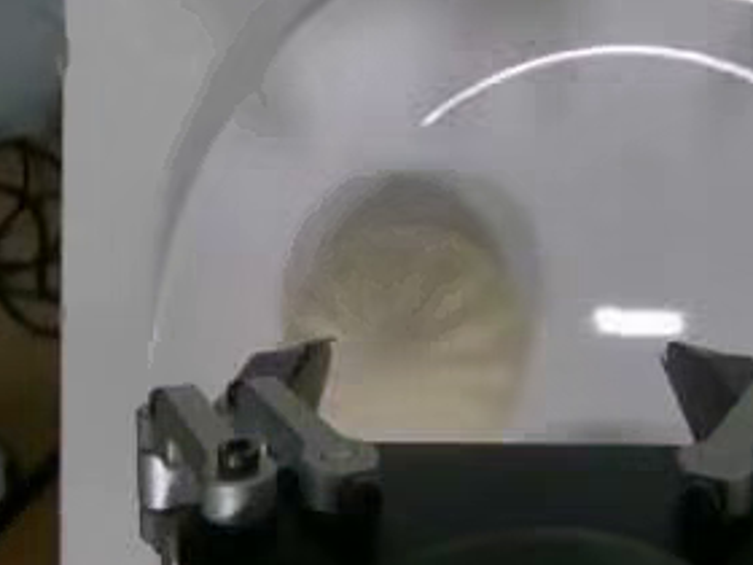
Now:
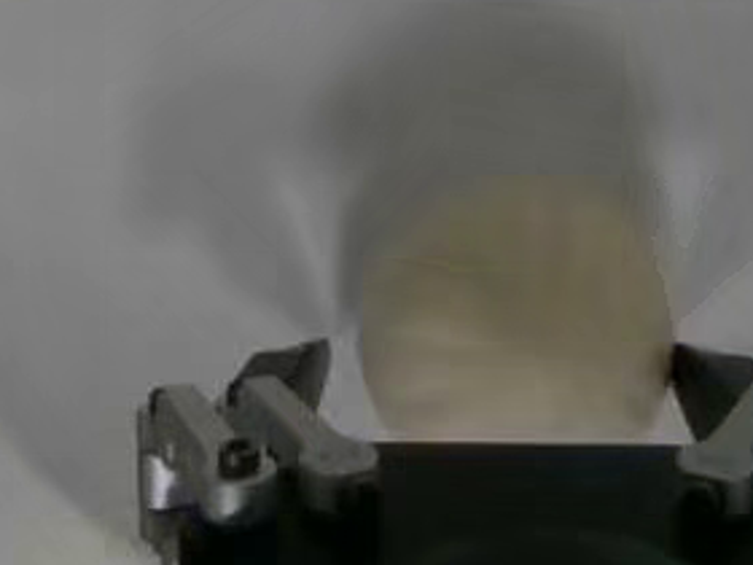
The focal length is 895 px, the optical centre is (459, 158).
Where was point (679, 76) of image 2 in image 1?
hidden
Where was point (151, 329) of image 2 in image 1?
hidden
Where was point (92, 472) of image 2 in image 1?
out of view
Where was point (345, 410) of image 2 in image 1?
out of view
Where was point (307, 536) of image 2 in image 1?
on the gripper
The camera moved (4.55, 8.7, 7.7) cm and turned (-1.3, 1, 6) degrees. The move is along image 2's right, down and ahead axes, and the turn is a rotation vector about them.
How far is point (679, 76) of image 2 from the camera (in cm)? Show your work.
In image 1: hidden, so can't triangulate
Estimated depth ≈ 24.1 cm
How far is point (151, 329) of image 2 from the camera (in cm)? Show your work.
In image 1: hidden, so can't triangulate
Estimated depth ≈ 23.5 cm
